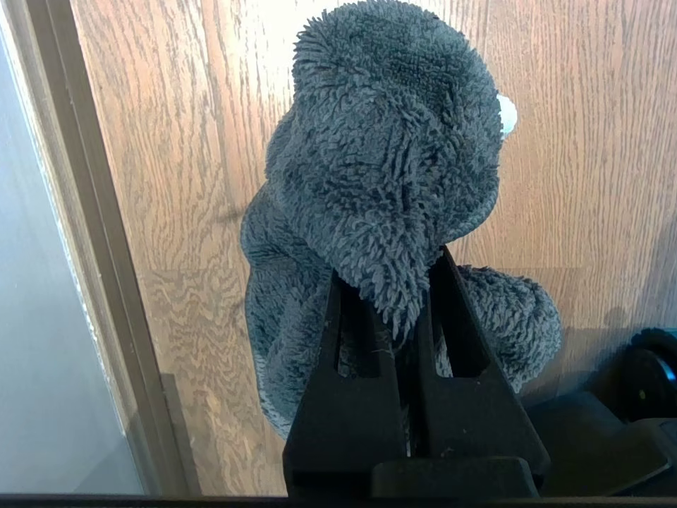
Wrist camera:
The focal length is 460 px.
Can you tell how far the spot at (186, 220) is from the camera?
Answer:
499 millimetres
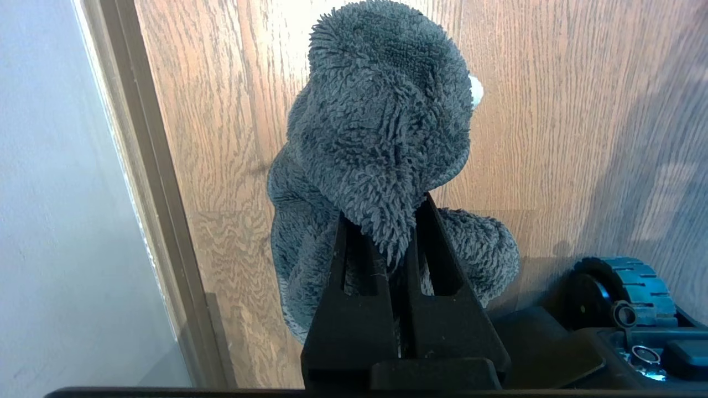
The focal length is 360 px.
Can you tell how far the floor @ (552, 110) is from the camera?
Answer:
454 millimetres
